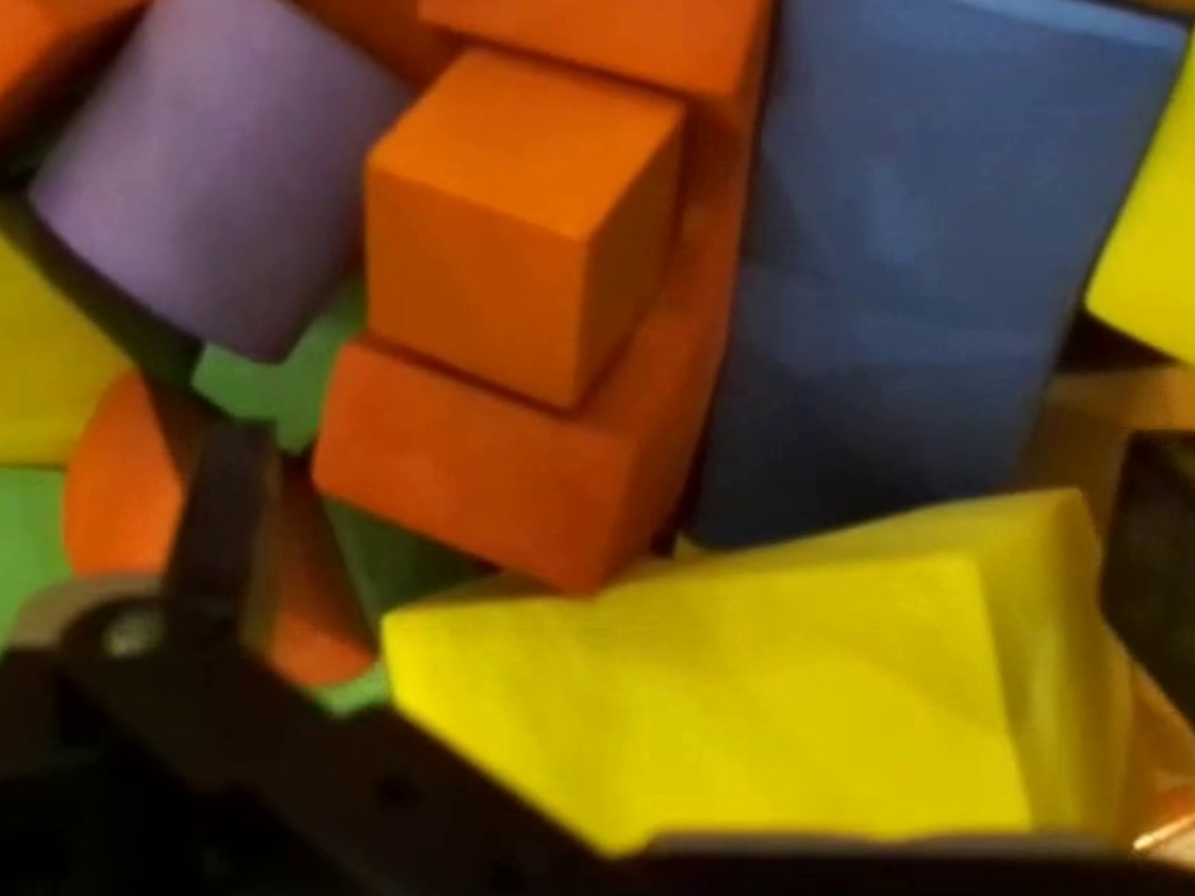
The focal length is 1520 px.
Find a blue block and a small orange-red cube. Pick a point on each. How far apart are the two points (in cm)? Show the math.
Blue block: pixel (926, 252), depth: about 15.9 cm
Small orange-red cube: pixel (523, 227), depth: about 15.0 cm
Difference across the image: about 4.3 cm
Depth difference = 15.9 - 15.0 = 0.9 cm
Total distance = sqrt(difference across the image^2 + depth difference^2) = sqrt(4.3^2 + 0.9^2) = 4.4 cm
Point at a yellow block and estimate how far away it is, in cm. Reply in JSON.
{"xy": [708, 685], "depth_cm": 15.9}
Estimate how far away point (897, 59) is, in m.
0.153
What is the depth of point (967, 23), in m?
0.149
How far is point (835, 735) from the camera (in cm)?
15.4
